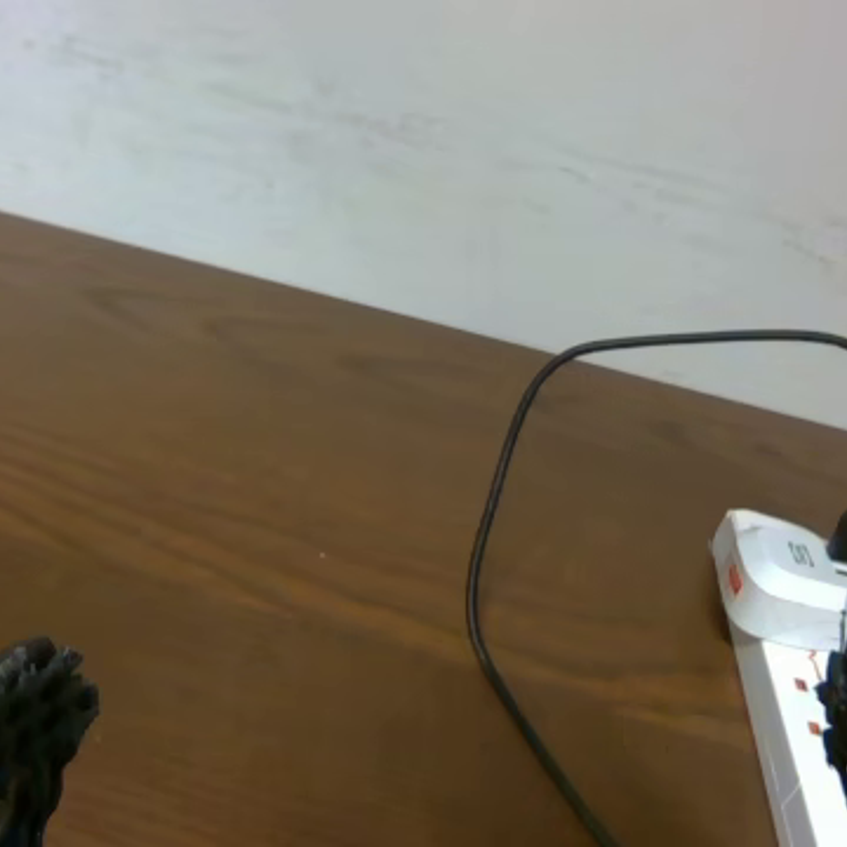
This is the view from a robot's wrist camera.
Quick one: lateral offset from the jaws to the power strip, in meters? I'd say 0.149 m right.
Given the gripper's current pointing direction, how far ahead of the fingertips is the power strip, in meters? 0.177 m ahead.
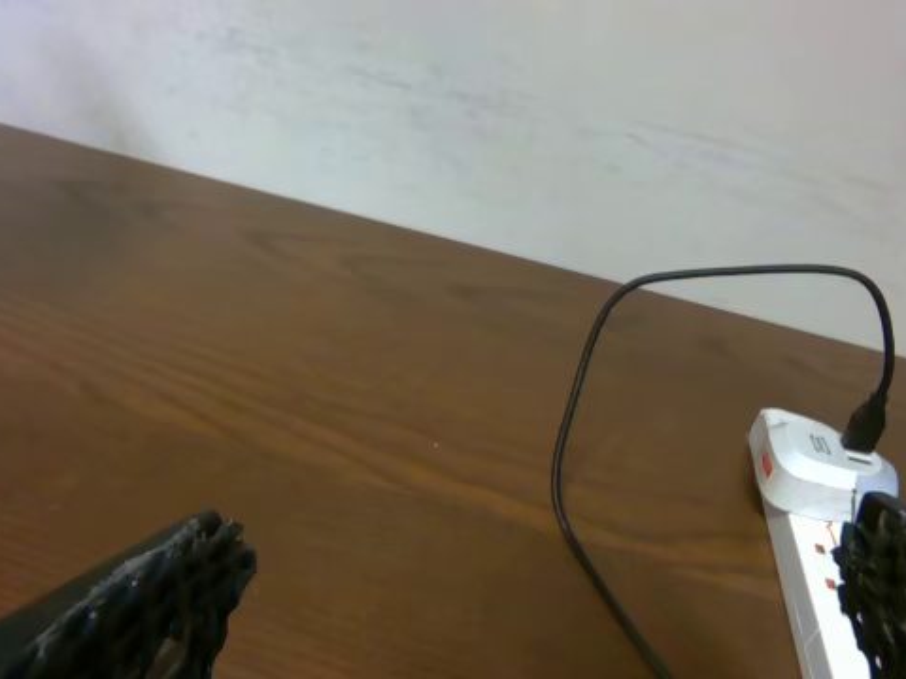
Quick one: lateral offset from the jaws to the power strip, in meters? I'd say 0.143 m right.
Given the gripper's current pointing direction, how far ahead of the fingertips is the power strip, in meters? 0.177 m ahead.
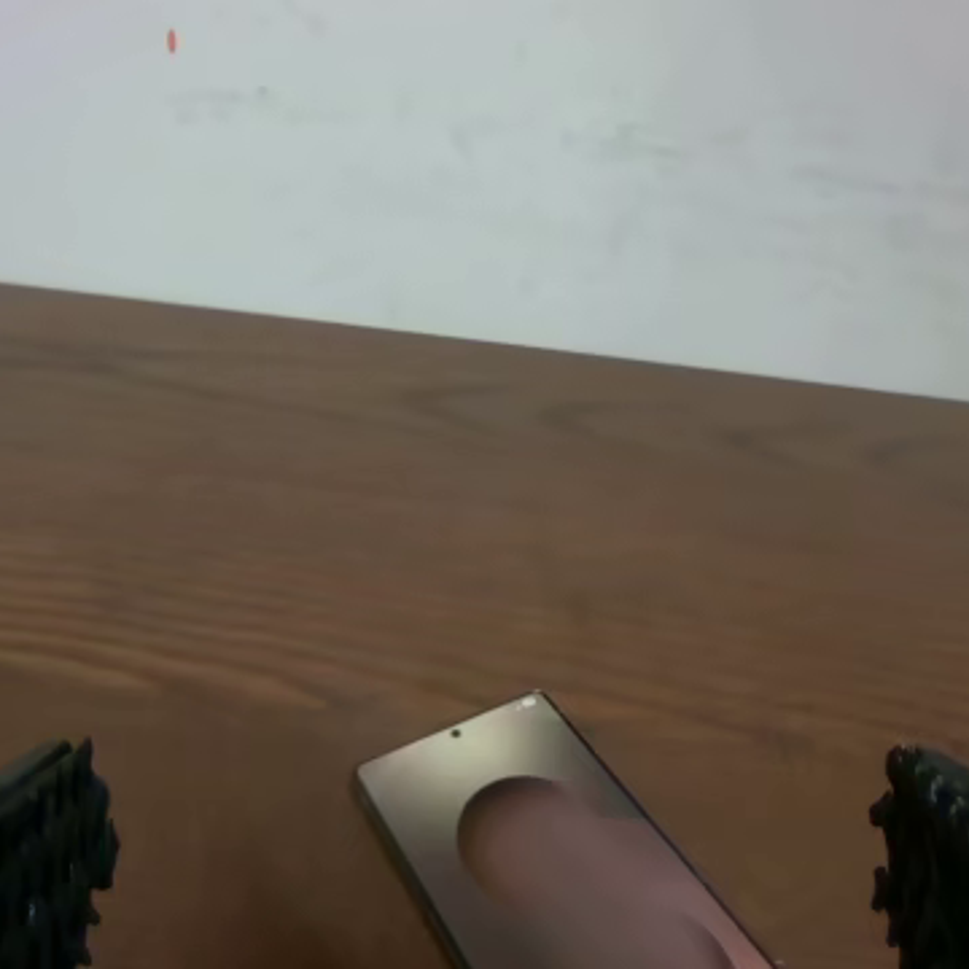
Quick one: lateral offset from the jaws to the phone, in meters? I'd say 0.012 m right.
Given the gripper's current pointing direction, how far ahead of the fingertips is the phone, in meters? 0.111 m ahead.
